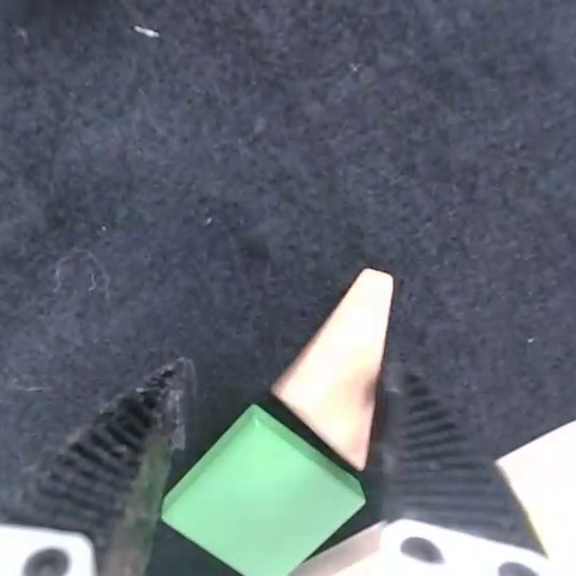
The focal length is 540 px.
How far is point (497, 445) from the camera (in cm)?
14.3
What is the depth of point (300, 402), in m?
0.126
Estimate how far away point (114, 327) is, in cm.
13.2
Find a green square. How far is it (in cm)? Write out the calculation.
Pixel: (261, 486)
Opposite edges: (208, 451), (314, 550)
Apparent span = √((314 - 208)² + (550 - 451)²) = 145 px
Physical span ≈ 3.4 cm
Depth = focal length × physical span / apparent span = 540 × 3.4 / 145 = 12.7 cm
